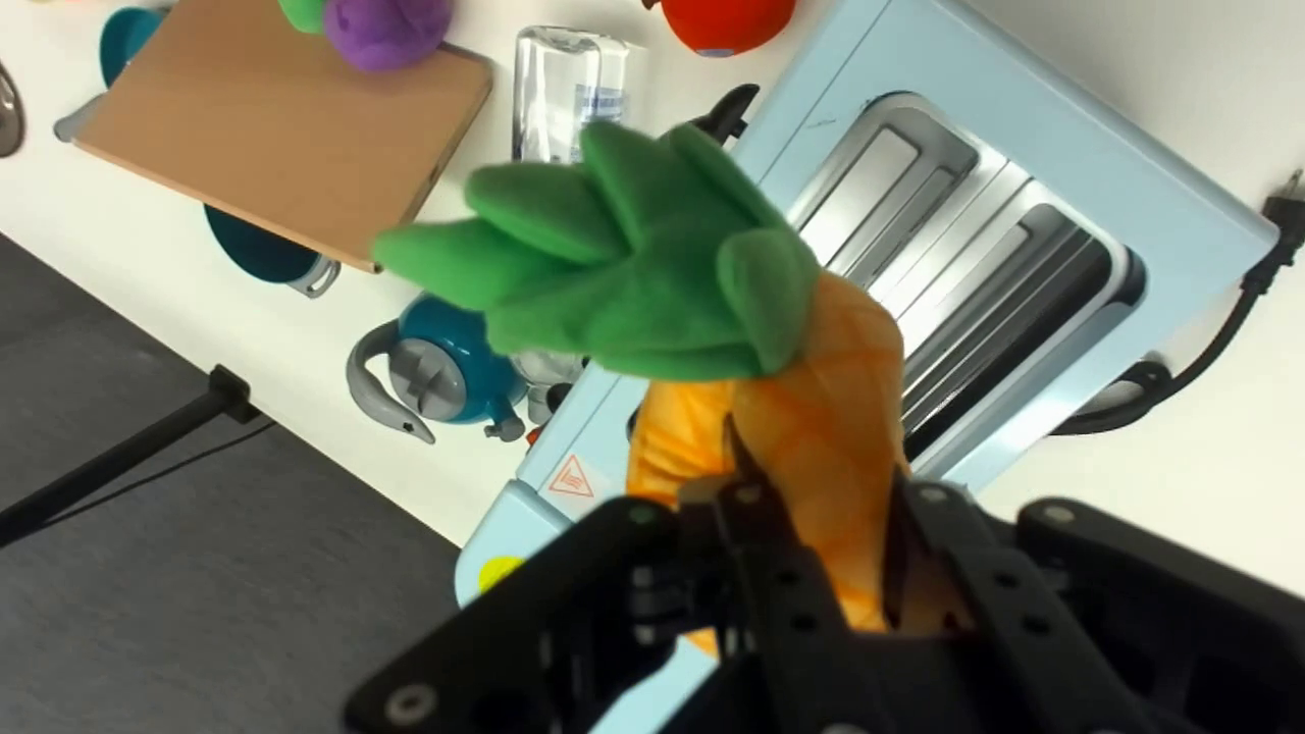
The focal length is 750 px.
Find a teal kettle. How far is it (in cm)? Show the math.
Pixel: (460, 385)
Edge pixels: (359, 342), (516, 403)
Apparent size = √((516 − 359)² + (403 − 342)²) = 168 px
Physical size ≈ 13.0 cm
Depth = focal length × physical size / apparent size = 750 × 13.0 / 168 = 58.0 cm
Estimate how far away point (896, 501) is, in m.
0.13
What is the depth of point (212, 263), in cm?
72.1
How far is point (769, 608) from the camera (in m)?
0.09
